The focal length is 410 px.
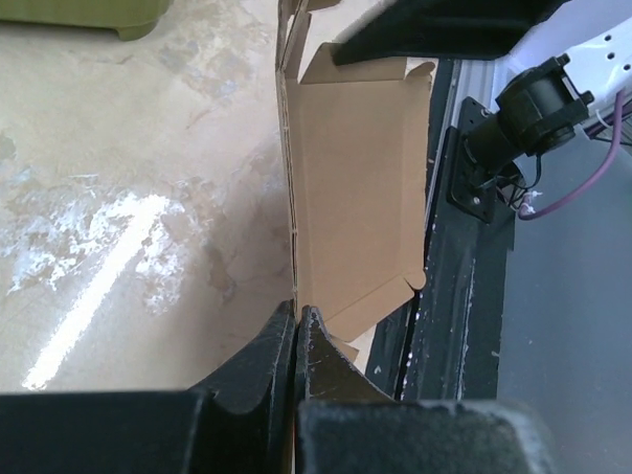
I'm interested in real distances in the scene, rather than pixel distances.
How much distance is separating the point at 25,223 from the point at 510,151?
492mm

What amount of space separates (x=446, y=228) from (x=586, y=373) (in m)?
0.255

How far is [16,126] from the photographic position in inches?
11.84

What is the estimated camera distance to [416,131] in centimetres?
34.0

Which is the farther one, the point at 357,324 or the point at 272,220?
the point at 272,220

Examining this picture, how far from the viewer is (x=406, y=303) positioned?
40.9cm

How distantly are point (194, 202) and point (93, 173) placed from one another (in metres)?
0.077

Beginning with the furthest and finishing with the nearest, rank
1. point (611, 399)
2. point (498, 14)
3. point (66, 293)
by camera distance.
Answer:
1. point (611, 399)
2. point (66, 293)
3. point (498, 14)

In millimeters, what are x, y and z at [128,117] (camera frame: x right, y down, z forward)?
(-158, -100, 344)

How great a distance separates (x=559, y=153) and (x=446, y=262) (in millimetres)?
379

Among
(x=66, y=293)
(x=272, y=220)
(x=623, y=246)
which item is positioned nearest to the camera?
(x=66, y=293)

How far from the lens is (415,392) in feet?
1.213

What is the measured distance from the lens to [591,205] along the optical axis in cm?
65.2

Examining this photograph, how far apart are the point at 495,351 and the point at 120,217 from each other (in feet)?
1.268

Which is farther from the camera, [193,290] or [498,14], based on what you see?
[193,290]

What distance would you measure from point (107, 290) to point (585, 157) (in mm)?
774

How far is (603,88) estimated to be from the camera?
1.308 ft

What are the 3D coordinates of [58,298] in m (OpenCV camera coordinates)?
(-0.173, 0.041, 0.273)

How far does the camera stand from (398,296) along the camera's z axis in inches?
14.55

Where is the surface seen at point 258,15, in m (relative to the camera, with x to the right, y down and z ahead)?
(-0.065, -0.252, 0.465)

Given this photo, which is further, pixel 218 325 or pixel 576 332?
pixel 576 332

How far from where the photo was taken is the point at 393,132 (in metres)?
0.313

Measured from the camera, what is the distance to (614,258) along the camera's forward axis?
0.624 metres
